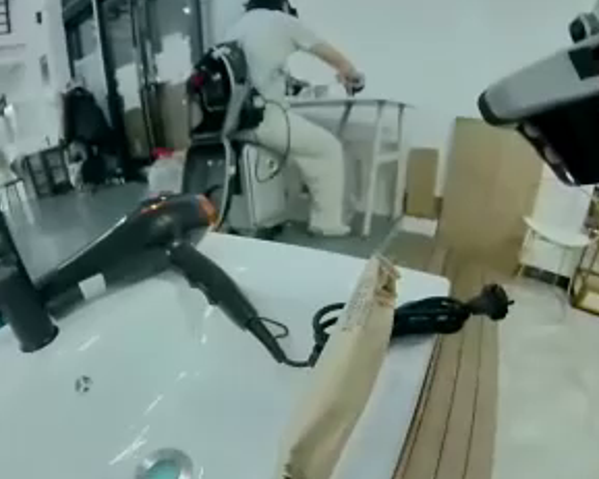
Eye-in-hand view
extra camera distance the spot at pixel column 558, row 189 compared to the spot at pixel column 542, row 401 ... 2.6 feet
depth at the spot at pixel column 11, row 345 ... 0.8 feet
the spot at pixel column 129, row 90 range from camera ... 12.4 feet
